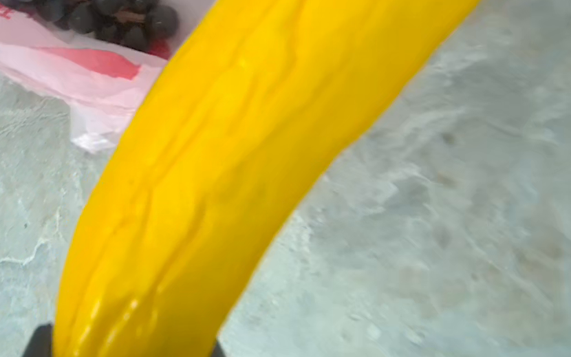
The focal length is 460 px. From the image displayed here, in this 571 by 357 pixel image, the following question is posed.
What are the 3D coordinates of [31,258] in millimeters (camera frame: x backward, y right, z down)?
(-285, -164, 53)

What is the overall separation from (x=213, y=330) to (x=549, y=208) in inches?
7.87

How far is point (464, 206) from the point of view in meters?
0.243

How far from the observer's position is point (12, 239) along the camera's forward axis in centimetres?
28.7

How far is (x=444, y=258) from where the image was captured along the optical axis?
246mm

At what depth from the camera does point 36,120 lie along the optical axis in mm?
276

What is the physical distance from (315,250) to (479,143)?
3.31 inches

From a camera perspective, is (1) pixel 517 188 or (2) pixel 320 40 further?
(1) pixel 517 188

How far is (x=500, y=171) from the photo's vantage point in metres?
0.240

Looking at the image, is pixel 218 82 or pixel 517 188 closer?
pixel 218 82

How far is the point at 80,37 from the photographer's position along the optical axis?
0.218 m

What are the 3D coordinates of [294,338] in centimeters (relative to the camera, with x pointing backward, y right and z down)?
(-26.1, 0.0, 7.3)

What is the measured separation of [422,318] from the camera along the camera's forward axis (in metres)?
0.250

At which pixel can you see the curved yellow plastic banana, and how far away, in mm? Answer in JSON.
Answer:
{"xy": [319, 48], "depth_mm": 65}

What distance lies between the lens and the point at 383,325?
253 millimetres

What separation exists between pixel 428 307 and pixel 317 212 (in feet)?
0.187

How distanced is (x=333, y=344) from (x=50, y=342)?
0.202 metres
